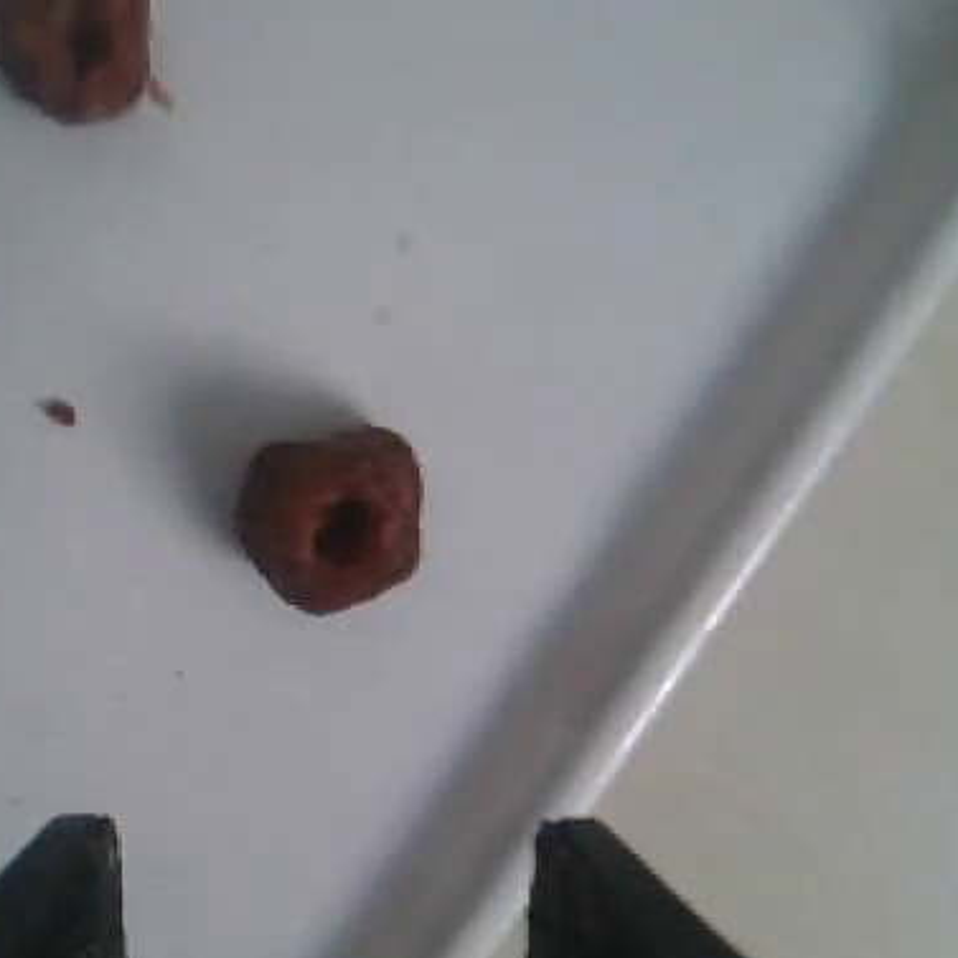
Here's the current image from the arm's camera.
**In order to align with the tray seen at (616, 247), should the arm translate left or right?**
Relative to the end effector, the tray falls on the right.

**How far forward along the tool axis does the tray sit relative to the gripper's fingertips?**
Along where the gripper points, the separation between its tips and the tray is 0.102 meters.

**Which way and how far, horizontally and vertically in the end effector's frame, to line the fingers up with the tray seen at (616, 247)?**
The sideways and vertical offset from the gripper's axis to the tray seen at (616, 247) is 0.048 meters right and 0.048 meters up.

